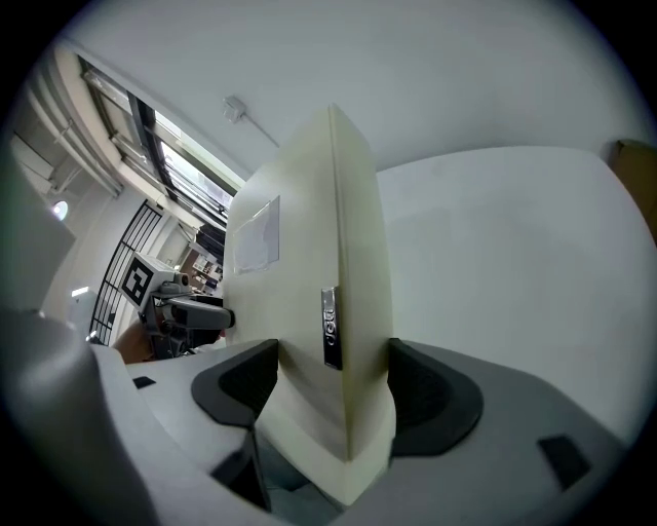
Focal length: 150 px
Input: Which has the larger distance to the camera, the point @ (308, 298) or the surface at (268, 225)? Answer in a sentence.
Output: The surface at (268, 225) sits farther back.
Input: Find the depth of the surface at (262, 313). A rough figure will do. Tell me briefly.
Output: Approximately 13 centimeters.
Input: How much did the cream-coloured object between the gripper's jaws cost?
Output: The photo can't show that.
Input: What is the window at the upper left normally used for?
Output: Letting in light and air.
Input: For the surface at (262, 177) and the surface at (336, 208), how much farther from the camera is the first? A rough figure will do. Tell me briefly.
Output: 6 centimeters farther.
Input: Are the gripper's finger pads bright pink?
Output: No, they're black.
